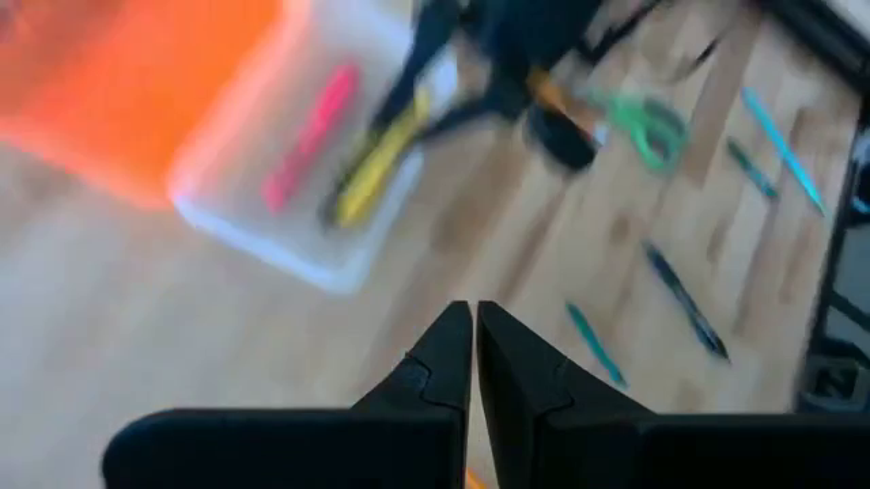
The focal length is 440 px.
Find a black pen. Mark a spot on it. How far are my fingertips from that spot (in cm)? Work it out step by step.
Where the fingertips would meet: at (478, 325), depth ≈ 11.0 cm
Black pen: at (708, 337), depth ≈ 43.3 cm
Forward = object depth − fingertip depth = 43.3 − 11.0 = 32.3 cm
Right of the fingertips ≈ 25.9 cm
Down from the fingertips ≈ 6.9 cm
Distance = √(forward² + right² + down²) = √(32.3² + 25.9² + 6.9²) = 42.0 cm
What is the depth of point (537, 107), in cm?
27.3
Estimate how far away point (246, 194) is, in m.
0.325
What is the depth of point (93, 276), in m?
0.290
